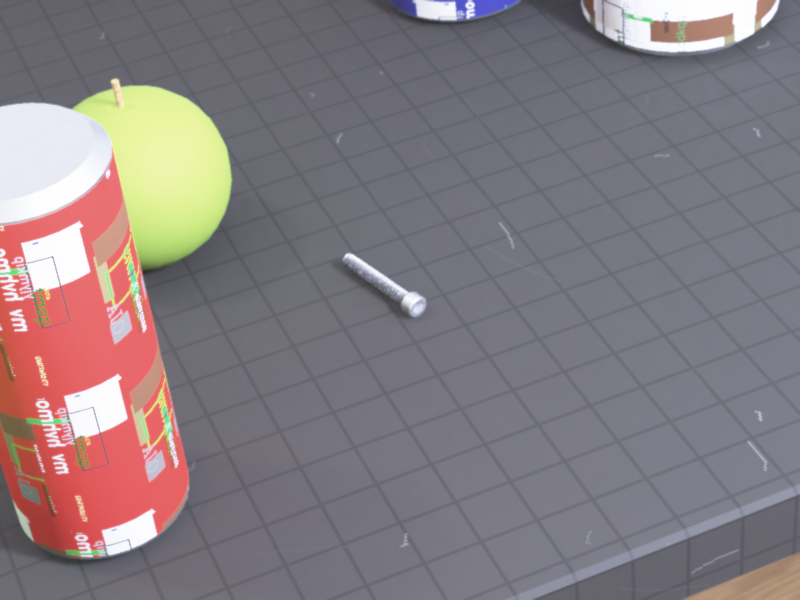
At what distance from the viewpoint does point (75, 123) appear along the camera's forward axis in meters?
0.509

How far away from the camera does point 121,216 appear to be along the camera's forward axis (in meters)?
0.511

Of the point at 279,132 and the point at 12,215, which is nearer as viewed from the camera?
the point at 12,215

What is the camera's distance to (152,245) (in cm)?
64.6

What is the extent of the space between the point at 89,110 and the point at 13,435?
0.154 m

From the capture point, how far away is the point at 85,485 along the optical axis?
0.544 metres

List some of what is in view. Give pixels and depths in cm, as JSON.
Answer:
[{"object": "can", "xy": [78, 347], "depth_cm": 51.4}]

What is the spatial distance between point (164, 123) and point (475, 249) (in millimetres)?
117

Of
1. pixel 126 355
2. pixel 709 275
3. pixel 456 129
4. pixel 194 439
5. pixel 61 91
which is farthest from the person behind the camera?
pixel 61 91

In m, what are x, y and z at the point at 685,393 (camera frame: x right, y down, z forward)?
(0.091, 0.030, 0.601)

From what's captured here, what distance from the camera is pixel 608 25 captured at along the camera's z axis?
2.464 feet

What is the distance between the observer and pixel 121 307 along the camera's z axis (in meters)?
0.519

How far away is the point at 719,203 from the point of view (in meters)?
0.674

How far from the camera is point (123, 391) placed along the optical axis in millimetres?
532

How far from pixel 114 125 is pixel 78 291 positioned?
0.149 metres

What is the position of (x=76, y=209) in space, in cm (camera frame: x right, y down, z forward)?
(-8.4, -2.3, 49.1)

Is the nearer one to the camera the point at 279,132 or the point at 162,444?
the point at 162,444

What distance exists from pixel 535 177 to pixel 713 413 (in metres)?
0.140
